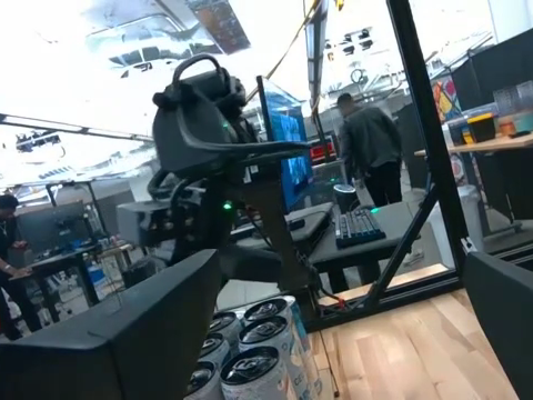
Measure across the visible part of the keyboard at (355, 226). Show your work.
Actual span ≈ 15.1 cm
Opposite edges: (335, 232), (376, 222)
Span in pixels = √((376 - 335)² + (232 - 222)²) = 42 px
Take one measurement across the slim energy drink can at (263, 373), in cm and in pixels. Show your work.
Actual span ≈ 5.8 cm
Opposite edges: (221, 373), (287, 373)
Span in pixels = 287 - 221 = 66 px
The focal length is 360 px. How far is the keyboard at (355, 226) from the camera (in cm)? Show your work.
Distance = focal length · actual span / span in pixels = 360 · 15.1 / 42 = 129.4 cm
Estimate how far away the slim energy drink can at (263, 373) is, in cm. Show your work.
Distance = focal length · actual span / span in pixels = 360 · 5.8 / 66 = 31.6 cm
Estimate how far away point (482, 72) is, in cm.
371.5
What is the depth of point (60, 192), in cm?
450.9
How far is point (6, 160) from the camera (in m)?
4.32
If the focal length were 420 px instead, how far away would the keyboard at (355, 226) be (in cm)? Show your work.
Distance = focal length · actual span / span in pixels = 420 · 15.1 / 42 = 151.0 cm
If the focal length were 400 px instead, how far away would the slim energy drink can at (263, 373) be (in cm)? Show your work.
Distance = focal length · actual span / span in pixels = 400 · 5.8 / 66 = 35.2 cm
